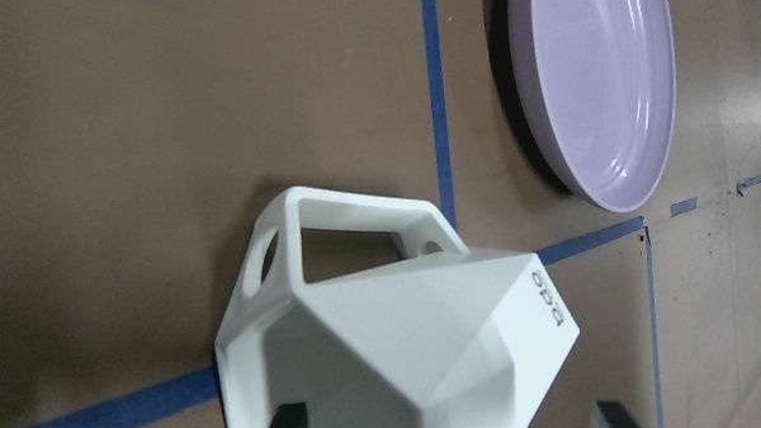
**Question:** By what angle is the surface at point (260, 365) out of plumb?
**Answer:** 4°

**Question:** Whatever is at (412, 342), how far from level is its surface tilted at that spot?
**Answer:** 53°

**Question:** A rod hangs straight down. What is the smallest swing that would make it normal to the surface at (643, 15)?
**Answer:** 42°

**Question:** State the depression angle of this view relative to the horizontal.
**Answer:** 45°

